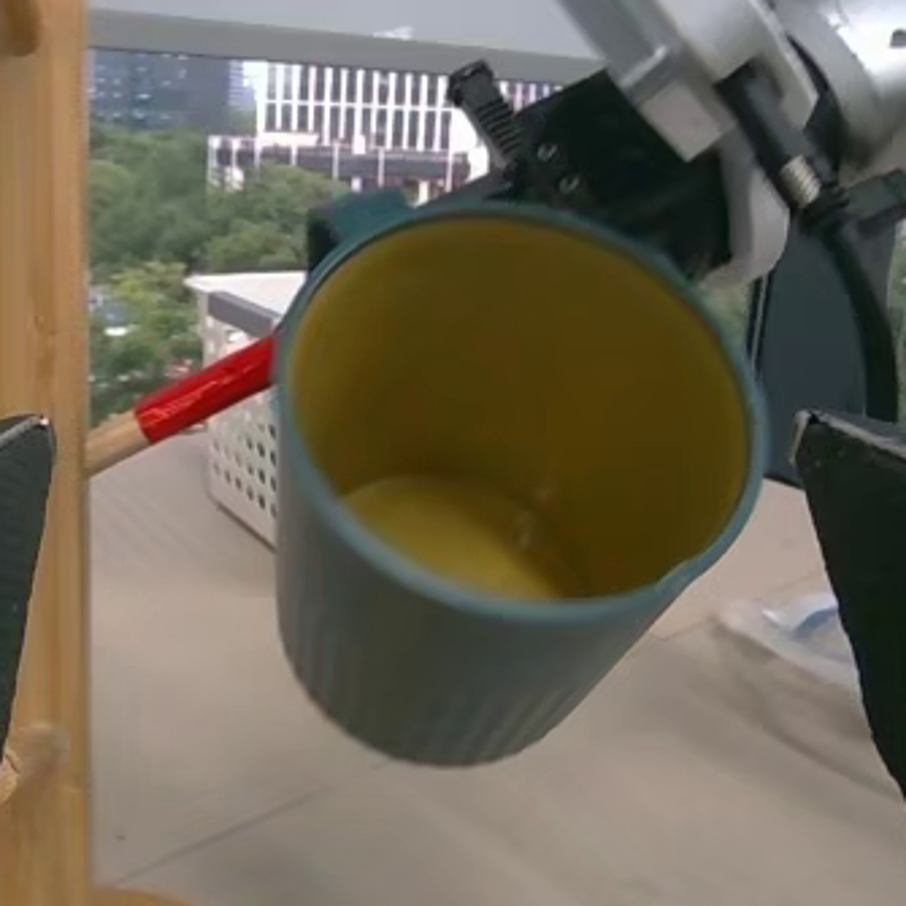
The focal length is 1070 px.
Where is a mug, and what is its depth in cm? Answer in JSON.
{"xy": [453, 515], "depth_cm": 25.4}
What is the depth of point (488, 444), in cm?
24.7
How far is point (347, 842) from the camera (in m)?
0.363
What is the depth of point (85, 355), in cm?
21.2
